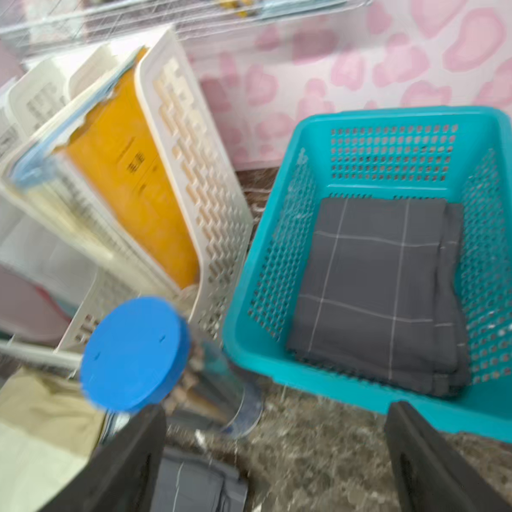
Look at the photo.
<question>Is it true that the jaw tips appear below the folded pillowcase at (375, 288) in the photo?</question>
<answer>Yes.</answer>
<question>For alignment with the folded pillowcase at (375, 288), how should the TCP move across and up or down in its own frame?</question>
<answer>It's 12.0 centimeters right and 9.3 centimeters down in the gripper's frame.</answer>
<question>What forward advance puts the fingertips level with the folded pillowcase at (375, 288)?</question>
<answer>About 22.4 centimeters along the axis.</answer>
